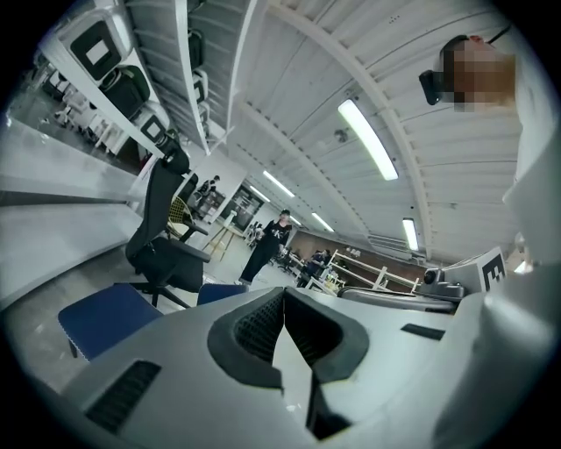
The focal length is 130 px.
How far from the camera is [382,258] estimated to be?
3.662 metres

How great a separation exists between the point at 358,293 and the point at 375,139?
1.800 meters

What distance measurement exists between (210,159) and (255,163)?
5.344ft

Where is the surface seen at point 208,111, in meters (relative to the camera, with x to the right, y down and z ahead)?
(-0.755, -1.122, 1.004)

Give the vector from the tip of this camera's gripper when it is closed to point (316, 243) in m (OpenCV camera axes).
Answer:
(1.226, 0.724, 4.706)

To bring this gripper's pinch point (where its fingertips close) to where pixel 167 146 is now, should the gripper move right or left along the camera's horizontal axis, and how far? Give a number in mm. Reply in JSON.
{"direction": "left", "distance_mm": 1037}

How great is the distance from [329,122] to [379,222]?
283.4cm

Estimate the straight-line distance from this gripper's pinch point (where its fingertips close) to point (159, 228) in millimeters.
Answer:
1089

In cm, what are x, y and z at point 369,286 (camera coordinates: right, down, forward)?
(261.6, 193.3, 336.9)

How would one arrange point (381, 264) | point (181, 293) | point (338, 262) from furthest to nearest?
point (338, 262) > point (381, 264) > point (181, 293)

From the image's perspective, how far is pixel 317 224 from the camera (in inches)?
193.08

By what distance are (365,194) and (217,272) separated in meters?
3.334

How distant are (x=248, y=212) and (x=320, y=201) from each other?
104.37 inches

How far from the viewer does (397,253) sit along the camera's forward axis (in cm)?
322.1

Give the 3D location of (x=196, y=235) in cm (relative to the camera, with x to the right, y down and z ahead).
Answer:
(-202.9, 30.6, 280.6)

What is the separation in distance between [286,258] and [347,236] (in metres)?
2.429

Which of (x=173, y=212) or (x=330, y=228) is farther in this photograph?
(x=330, y=228)

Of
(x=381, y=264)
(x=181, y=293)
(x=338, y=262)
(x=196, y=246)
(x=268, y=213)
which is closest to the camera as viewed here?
(x=181, y=293)

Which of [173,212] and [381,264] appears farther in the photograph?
[381,264]

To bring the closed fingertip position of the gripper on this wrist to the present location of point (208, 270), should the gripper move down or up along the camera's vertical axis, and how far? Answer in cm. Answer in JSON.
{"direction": "down", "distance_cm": 70.3}

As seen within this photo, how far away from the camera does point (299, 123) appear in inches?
80.68

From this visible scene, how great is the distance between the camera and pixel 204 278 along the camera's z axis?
1615 mm

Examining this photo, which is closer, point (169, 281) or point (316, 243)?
point (169, 281)

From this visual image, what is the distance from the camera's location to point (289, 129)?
2313 mm

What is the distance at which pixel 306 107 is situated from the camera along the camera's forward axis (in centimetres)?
167.4

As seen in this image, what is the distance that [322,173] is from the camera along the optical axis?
296.2cm

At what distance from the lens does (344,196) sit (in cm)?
325.5
